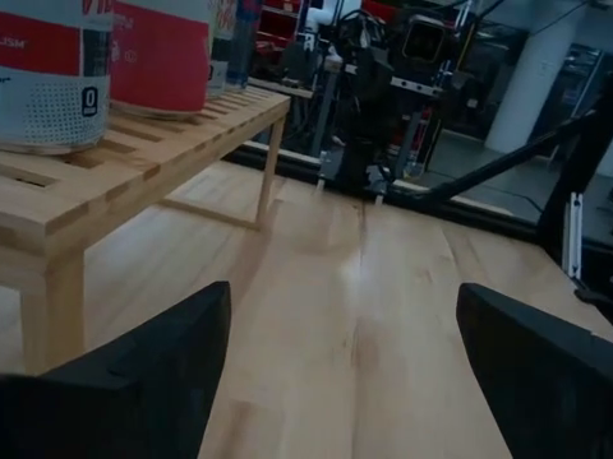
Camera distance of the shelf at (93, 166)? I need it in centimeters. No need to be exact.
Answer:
About 17 centimeters from the camera.
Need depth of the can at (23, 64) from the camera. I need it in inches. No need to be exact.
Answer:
Roughly 6 inches.
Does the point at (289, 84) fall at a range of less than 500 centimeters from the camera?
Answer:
yes
